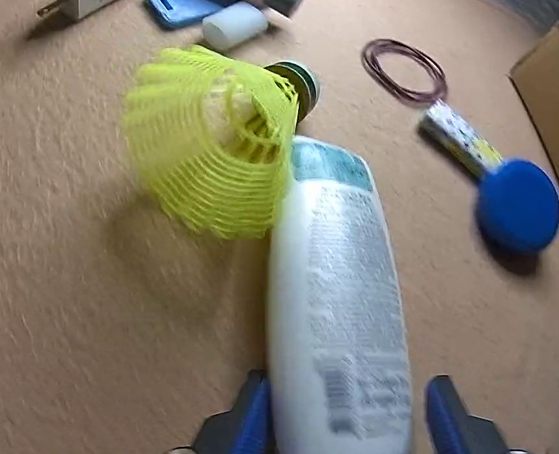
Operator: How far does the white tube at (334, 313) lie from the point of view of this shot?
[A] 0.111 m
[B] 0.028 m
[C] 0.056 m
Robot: A
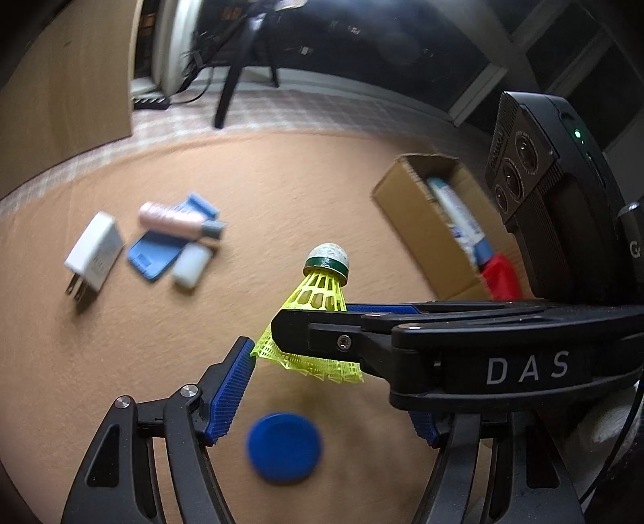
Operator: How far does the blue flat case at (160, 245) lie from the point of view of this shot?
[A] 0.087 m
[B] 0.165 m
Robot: B
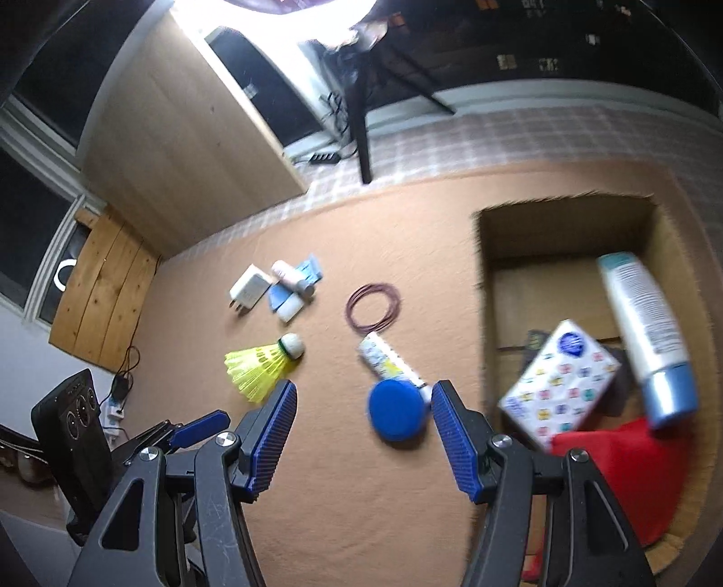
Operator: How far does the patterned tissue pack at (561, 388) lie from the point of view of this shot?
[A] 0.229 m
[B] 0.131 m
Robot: B
